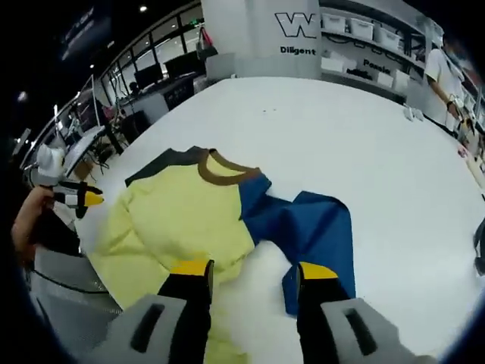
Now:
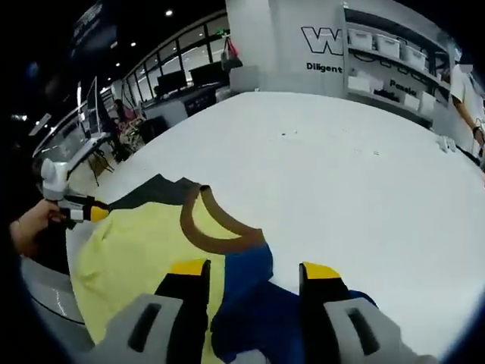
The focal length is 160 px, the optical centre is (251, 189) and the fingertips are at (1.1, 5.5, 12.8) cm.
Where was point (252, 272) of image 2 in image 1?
[257, 191]
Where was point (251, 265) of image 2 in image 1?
[255, 187]
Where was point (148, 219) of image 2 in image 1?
[170, 178]
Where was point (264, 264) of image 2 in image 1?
[264, 185]
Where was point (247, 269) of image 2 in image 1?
[253, 190]
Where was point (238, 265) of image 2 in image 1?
[247, 188]
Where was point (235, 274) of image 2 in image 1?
[246, 194]
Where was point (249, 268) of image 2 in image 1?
[254, 189]
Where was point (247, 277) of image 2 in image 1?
[254, 194]
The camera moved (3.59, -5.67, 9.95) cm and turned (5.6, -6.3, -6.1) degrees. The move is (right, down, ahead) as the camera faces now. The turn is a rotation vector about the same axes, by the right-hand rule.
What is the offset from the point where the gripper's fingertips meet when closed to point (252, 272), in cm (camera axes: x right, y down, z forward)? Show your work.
In image 1: (257, 191)
Lens distortion: too large to triangulate
Estimated depth ≈ 14.7 cm
Right of the camera ≈ 0.2 cm
Down from the camera ≈ 8.4 cm
Offset = (right, down, depth) - fingertips = (0.2, 8.4, 14.7) - (1.1, 5.5, 12.8) = (-0.9, 2.9, 1.9) cm
Between the fingers? no
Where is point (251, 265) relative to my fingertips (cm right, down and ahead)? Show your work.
In image 1: (255, 187)
Lens distortion: too large to triangulate
Estimated depth ≈ 15.4 cm
Right of the camera ≈ 0.0 cm
Down from the camera ≈ 7.9 cm
Offset = (right, down, depth) - fingertips = (0.0, 7.9, 15.4) - (1.1, 5.5, 12.8) = (-1.1, 2.4, 2.6) cm
Between the fingers? no
